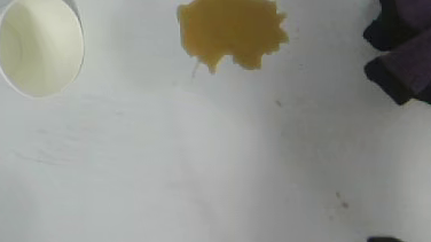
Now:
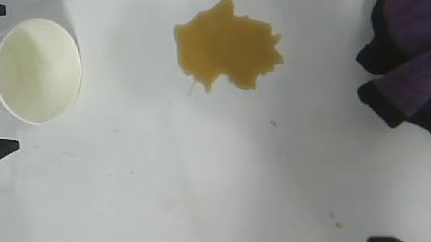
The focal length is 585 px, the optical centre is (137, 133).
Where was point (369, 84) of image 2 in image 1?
[376, 61]
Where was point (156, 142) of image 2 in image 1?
[160, 125]
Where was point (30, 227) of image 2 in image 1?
[35, 212]
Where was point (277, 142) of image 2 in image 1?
[283, 123]
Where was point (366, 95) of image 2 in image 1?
[373, 73]
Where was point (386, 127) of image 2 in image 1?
[394, 105]
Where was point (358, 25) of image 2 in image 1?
[364, 3]
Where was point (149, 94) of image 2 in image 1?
[152, 76]
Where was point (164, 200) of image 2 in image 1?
[169, 182]
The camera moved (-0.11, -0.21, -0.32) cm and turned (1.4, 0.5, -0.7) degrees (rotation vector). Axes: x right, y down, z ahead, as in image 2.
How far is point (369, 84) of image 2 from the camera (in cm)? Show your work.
In image 1: (376, 61)
Lens distortion: small
Corrected for the turn = (376, 61) rotated by (-1.4, -0.5, 0.7) degrees = (370, 79)
Disparity in y = 79 - 84 = -5 px, too small to triangulate
Depth by eye: about 24.9 cm
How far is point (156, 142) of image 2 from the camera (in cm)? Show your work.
In image 1: (160, 125)
Lens distortion: small
Corrected for the turn = (160, 125) rotated by (-1.4, -0.5, 0.7) degrees = (155, 140)
Disparity in y = 140 - 142 = -2 px, too small to triangulate
Depth by eye: about 37.6 cm
